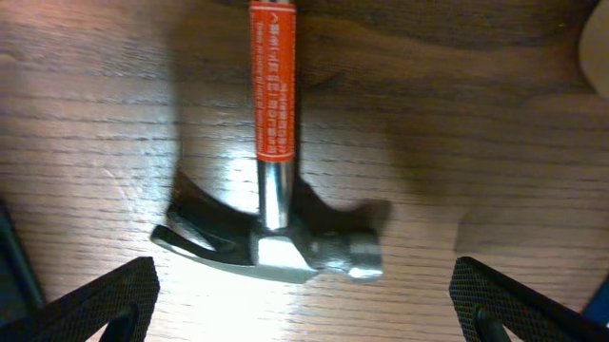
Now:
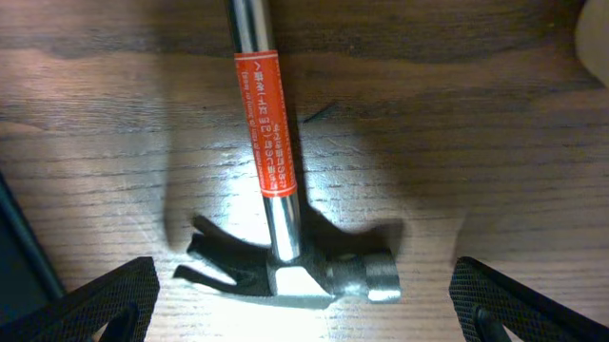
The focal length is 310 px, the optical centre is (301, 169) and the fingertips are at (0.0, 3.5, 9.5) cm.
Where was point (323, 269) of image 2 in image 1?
[308, 242]
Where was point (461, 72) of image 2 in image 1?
[469, 60]
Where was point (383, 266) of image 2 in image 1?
[367, 245]
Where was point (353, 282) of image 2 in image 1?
[336, 258]
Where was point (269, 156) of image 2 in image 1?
[272, 117]
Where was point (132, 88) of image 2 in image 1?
[129, 28]
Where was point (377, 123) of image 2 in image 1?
[380, 101]
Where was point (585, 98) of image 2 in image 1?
[578, 102]
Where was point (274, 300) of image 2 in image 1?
[253, 270]
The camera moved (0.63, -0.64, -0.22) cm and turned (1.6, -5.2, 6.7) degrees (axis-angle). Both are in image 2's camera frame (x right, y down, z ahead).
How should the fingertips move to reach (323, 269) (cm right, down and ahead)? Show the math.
In image 1: (308, 242)
Lens distortion: small
Without the rotation = (308, 242) rotated by (-1.6, 5.2, -6.7) degrees = (346, 249)
Disparity in x = 346 - 323 = 23 px
Pixels from centre = 346 - 301 = 45 px
Depth = (focal length * move right - pixels from centre * move ahead) / disparity = (310 * 0.63 - 45 * (-0.22)) / 23 = (195.3 - (-9.9)) / 23 = 205.2 / 23 = 8.9 cm
Right of the camera = (x - centre x) * depth / focal length = (323 - 301) * 8.9 / 310 = 0.6 cm
Down from the camera = (y - centre y) * depth / focal length = (269 - 169) * 8.9 / 310 = 2.9 cm
Offset = (right, down, depth) - fingertips = (0.6, 2.9, 8.9) - (0.0, 3.5, 9.5) = (0.6, -0.6, -0.6) cm
Between the fingers? yes
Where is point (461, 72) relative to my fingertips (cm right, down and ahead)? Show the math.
In image 1: (469, 60)
Lens distortion: small
Without the rotation = (469, 60) rotated by (-1.6, 5.2, -6.7) degrees = (491, 43)
Disparity in x = 491 - 461 = 30 px
Pixels from centre = 491 - 301 = 190 px
Depth = (focal length * move right - pixels from centre * move ahead) / disparity = (310 * 0.63 - 190 * (-0.22)) / 30 = (195.3 - (-41.8)) / 30 = 237.1 / 30 = 7.9 cm
Right of the camera = (x - centre x) * depth / focal length = (461 - 301) * 7.9 / 310 = 4.1 cm
Down from the camera = (y - centre y) * depth / focal length = (72 - 169) * 7.9 / 310 = -2.5 cm
Offset = (right, down, depth) - fingertips = (4.1, -2.5, 7.9) - (0.0, 3.5, 9.5) = (4.1, -6.0, -1.6) cm
Between the fingers? no
